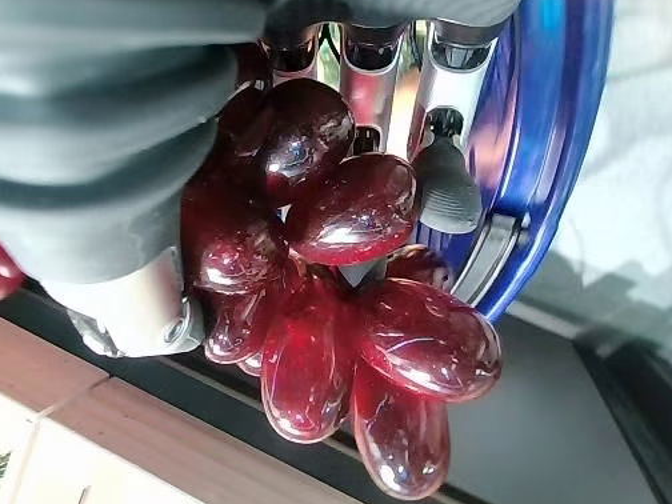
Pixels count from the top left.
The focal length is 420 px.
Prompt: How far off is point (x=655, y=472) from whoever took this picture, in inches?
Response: 16.6 in.

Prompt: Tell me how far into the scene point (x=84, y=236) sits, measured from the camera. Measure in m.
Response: 0.045 m.

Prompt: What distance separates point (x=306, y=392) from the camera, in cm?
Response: 7.9 cm.

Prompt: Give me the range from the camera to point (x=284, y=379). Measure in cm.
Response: 8.1 cm.

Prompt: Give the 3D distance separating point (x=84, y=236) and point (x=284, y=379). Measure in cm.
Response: 4.7 cm.

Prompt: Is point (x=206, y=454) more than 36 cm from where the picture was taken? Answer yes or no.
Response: No.

